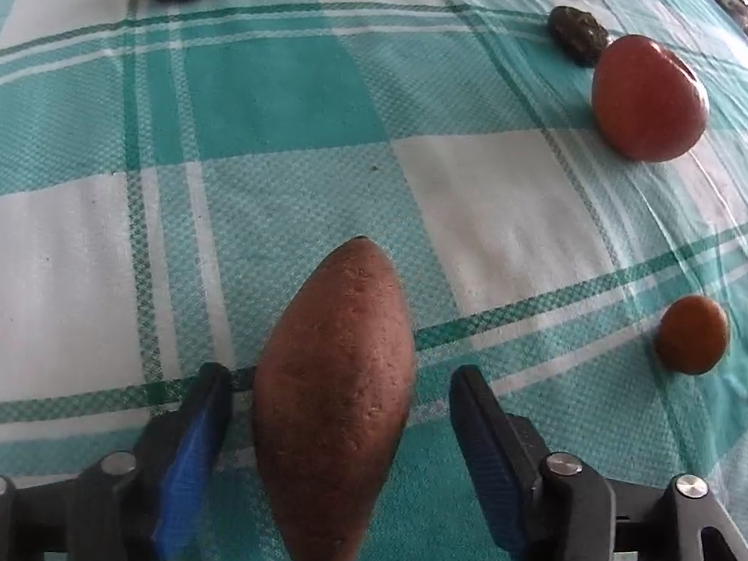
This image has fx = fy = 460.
Q1. Find the true width of the sweet potato.
(a) 0.036 metres
(b) 0.070 metres
A1. a

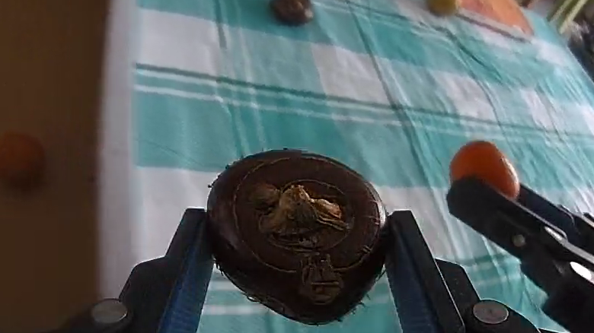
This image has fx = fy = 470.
Q2. Find the true width of the dark brown fruit at (295,220).
(a) 0.074 metres
(b) 0.016 metres
(c) 0.045 metres
(d) 0.027 metres
A2. c

